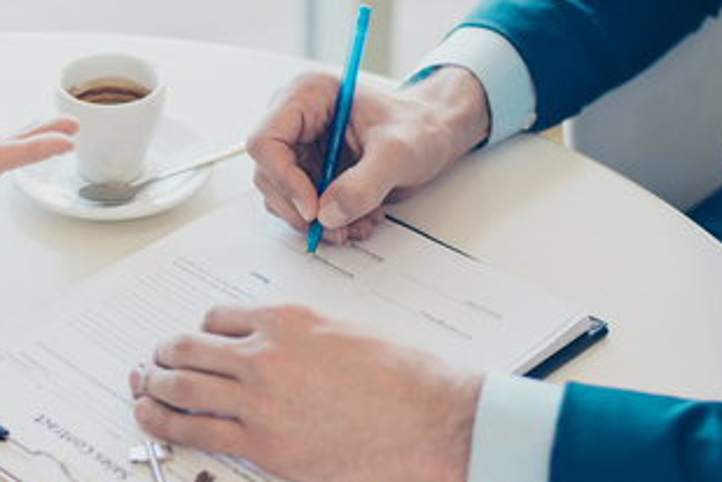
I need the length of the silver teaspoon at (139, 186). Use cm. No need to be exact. 10 centimetres
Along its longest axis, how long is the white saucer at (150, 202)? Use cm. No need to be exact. 11 centimetres
